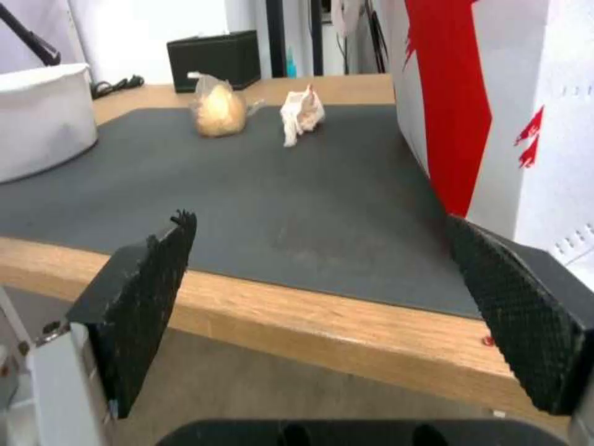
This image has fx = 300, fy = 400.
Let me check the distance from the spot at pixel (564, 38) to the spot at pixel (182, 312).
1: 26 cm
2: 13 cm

1

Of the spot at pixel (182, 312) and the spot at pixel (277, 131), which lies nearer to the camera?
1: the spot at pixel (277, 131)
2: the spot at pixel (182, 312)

2

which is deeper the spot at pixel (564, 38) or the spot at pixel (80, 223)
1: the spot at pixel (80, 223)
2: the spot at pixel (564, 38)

1

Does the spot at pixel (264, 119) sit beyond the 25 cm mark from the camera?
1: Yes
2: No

1

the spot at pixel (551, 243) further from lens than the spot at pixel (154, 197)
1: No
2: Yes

1

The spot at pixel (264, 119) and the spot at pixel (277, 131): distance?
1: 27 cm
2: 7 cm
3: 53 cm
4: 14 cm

2

